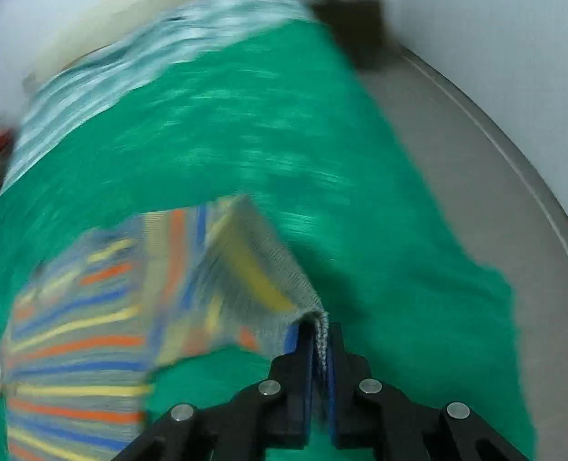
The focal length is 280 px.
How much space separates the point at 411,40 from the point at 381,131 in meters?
1.526

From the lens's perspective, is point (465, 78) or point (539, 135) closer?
point (539, 135)

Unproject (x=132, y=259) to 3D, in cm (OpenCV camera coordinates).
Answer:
(-16.8, 2.7, 27.6)

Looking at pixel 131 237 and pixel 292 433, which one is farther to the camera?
pixel 131 237

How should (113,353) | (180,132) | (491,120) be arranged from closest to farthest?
1. (113,353)
2. (180,132)
3. (491,120)

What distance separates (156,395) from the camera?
186mm

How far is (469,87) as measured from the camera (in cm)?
90.6

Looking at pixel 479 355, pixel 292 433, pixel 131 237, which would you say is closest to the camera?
pixel 292 433

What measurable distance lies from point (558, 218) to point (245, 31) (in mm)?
1213

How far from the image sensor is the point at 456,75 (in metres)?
0.962

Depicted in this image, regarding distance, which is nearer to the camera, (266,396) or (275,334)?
(266,396)

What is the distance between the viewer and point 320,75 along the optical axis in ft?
1.273

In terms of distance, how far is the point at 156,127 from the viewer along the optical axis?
46.6 centimetres

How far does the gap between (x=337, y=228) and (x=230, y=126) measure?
23.9 centimetres

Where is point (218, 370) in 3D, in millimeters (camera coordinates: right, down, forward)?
(-50, 99, 181)

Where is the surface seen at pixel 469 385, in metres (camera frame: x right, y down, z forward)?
(0.113, 0.095, 0.125)

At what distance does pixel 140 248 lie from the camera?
277mm

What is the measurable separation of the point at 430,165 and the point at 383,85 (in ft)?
2.127

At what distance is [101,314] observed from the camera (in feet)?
0.835

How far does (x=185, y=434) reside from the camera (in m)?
0.054

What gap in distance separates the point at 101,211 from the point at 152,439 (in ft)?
1.332

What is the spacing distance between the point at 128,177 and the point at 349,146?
13.12 inches

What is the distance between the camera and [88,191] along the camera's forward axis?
0.427 m
